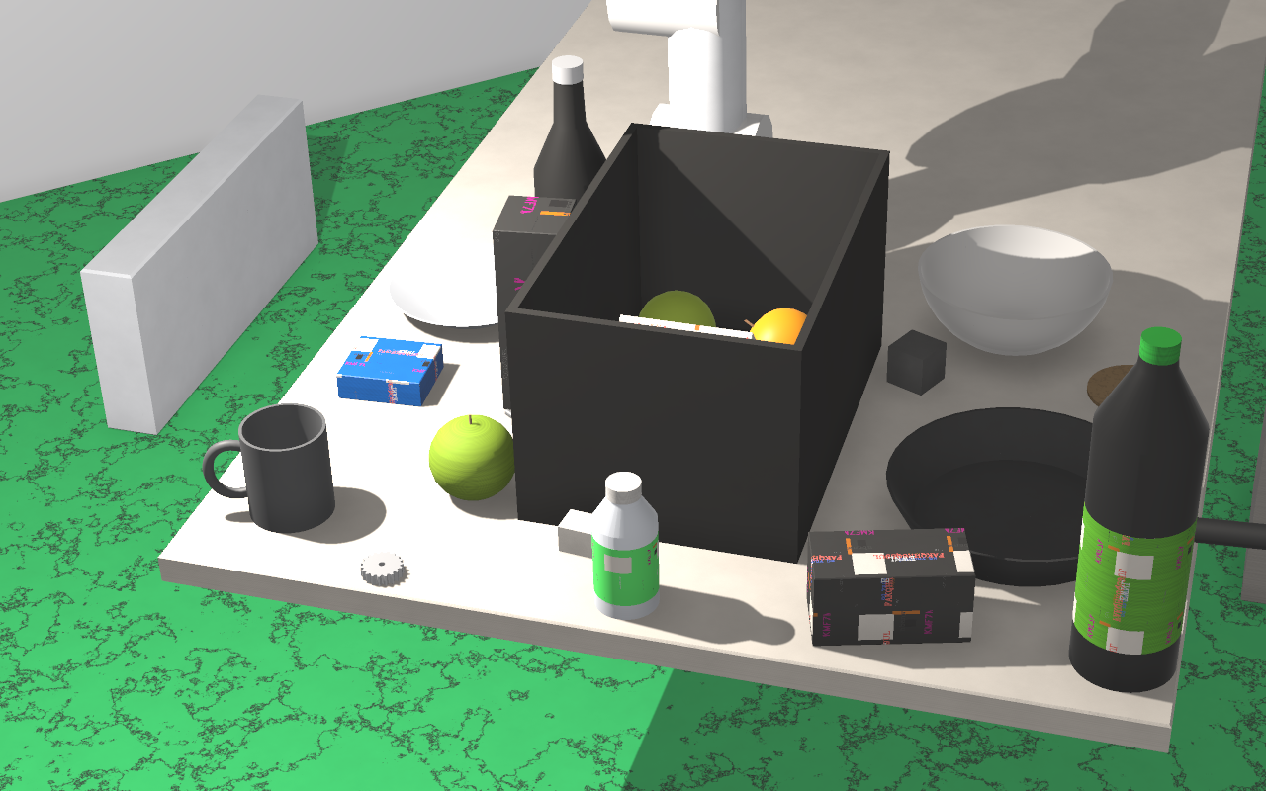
Prompt: Let me know the depth of the surface at (1033,528). I need it in feet.
Response: 6.6 ft

Prompt: How far from the camera would you say the block located at (576,534) is (feet)?
Response: 6.5 ft

Prompt: depth from camera for the bottle located at (625,550)
I need it in feet.
Response: 6.2 ft

Prompt: Let me know the depth of the box located at (890,586). I need it in feet.
Response: 6.1 ft

Prompt: Looking at this photo, what's the depth of the gear located at (382,569) (feet)?
Response: 6.5 ft

Prompt: what depth is the surface at (832,625) at
I need it in feet.
Response: 6.1 ft

Prompt: Of the surface at (939,463) and the surface at (701,773), is the latter farther from the camera?
Response: yes

